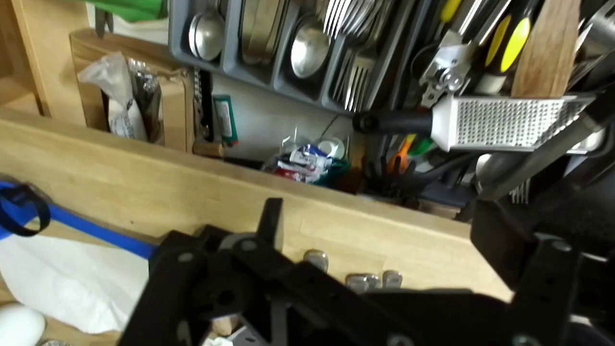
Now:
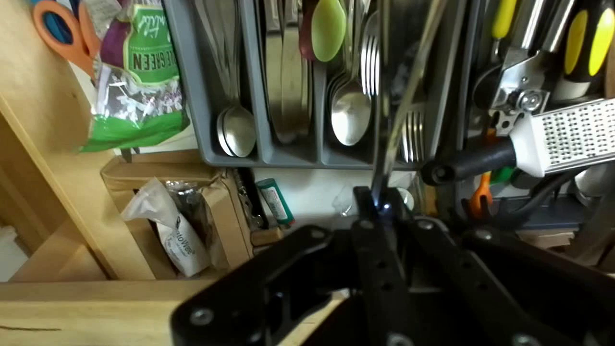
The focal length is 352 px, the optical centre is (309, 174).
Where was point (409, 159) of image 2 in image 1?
[348, 108]
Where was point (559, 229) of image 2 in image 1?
[452, 206]
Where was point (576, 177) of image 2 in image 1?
[478, 164]
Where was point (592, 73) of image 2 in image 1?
[502, 70]
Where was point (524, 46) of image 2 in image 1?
[460, 32]
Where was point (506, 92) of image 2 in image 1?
[436, 67]
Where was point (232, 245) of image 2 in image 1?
[173, 140]
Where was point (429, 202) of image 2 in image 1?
[356, 157]
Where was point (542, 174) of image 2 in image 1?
[447, 148]
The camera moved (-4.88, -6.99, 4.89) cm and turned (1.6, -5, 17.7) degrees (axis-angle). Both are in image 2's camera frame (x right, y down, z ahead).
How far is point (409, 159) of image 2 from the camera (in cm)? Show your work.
Match in image 1: (348, 108)
Lens distortion: small
Without the rotation = (348, 108) rotated by (-1.6, 5, -17.7) degrees = (358, 104)
Parallax in y = 104 - 159 = -55 px
Pixels from centre = 104 - 174 = -70 px
Depth = (focal length · move down - pixels from centre · move ahead) / parallax = (352 · (-6.99) - (-70) · 4.89) / (-55) = (-2460.48 - (-342.3)) / (-55) = -2118.18 / (-55) = 38.5 cm
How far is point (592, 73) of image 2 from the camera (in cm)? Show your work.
Match in image 1: (502, 70)
Lens distortion: small
Without the rotation = (502, 70) rotated by (-1.6, 5, -17.7) degrees = (499, 15)
Parallax in x = 499 - 592 = -93 px
Pixels from centre = 499 - 309 = 190 px
Depth = (focal length · move right - pixels from centre · move ahead) / parallax = (352 · (-4.88) - 190 · 4.89) / (-93) = (-1717.76 - 929.1) / (-93) = -2646.86 / (-93) = 28.5 cm
